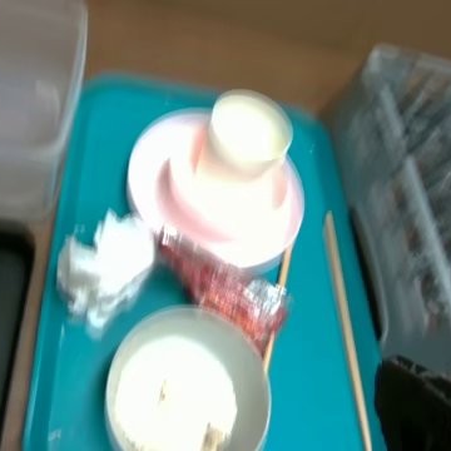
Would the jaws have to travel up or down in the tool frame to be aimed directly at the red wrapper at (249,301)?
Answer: down
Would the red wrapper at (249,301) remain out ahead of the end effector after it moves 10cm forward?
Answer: Yes.
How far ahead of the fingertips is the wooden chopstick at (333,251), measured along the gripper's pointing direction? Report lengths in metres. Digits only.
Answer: 0.305
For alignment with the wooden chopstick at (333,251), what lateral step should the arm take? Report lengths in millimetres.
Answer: 159 right
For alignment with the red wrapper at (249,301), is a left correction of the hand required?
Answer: No.
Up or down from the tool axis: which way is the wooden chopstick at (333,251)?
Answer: down
